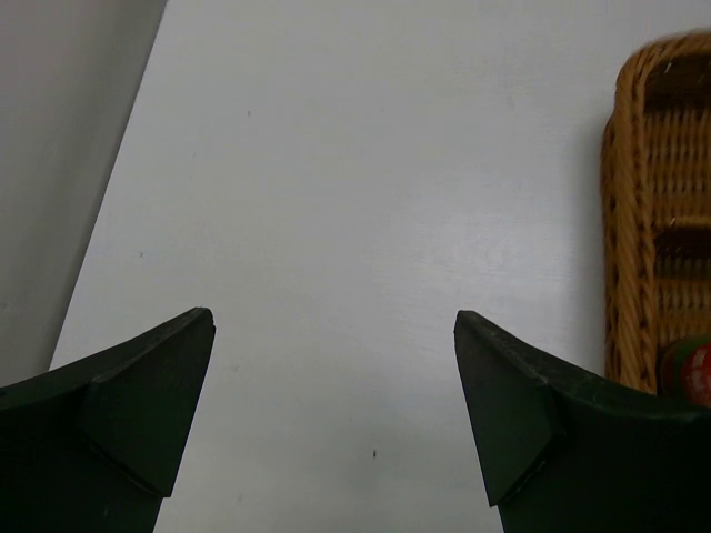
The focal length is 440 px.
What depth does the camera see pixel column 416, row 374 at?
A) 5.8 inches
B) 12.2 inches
B
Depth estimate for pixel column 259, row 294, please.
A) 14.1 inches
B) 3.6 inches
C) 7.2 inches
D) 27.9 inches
A
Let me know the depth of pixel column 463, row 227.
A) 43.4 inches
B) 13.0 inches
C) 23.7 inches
B
